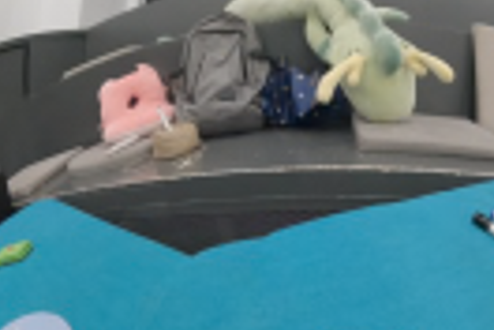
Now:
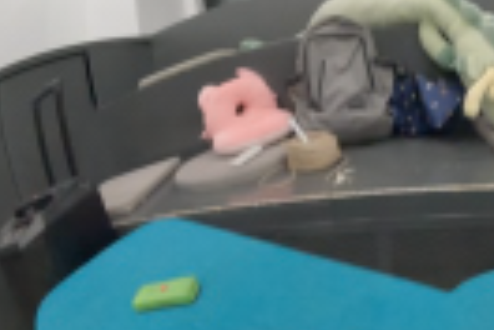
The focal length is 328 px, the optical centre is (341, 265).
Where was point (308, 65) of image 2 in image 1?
[189, 59]
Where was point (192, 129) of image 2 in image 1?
[94, 120]
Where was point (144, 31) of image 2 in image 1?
[82, 25]
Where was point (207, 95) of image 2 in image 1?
[107, 88]
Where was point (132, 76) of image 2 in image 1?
[59, 69]
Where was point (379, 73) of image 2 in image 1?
[254, 65]
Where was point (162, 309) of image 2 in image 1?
[7, 266]
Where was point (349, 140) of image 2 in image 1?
[216, 131]
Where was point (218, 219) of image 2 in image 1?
[81, 200]
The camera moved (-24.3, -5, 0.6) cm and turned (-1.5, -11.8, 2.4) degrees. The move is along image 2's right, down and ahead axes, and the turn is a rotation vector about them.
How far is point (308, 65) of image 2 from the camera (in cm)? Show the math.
In image 1: (189, 59)
Lens distortion: too large to triangulate
Estimated depth ≈ 88.9 cm
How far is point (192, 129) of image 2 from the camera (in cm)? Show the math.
In image 1: (94, 120)
Lens distortion: too large to triangulate
Estimated depth ≈ 116.8 cm
